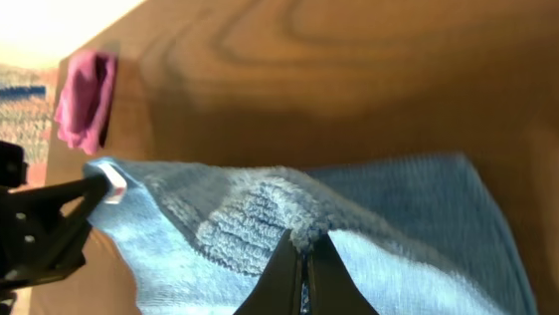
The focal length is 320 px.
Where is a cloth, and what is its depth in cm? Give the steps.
Position in the image: (83, 109)
Edges: (74, 147), (97, 52)
Size in pixels = sqrt((97 - 74)^2 + (147 - 52)^2) = 98 px
Physical size ≈ 15.2 cm
Distance = focal length * physical size / size in pixels = 320 * 15.2 / 98 = 49.6 cm
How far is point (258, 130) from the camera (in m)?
0.246
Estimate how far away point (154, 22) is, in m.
0.400
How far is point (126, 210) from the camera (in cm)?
25.9
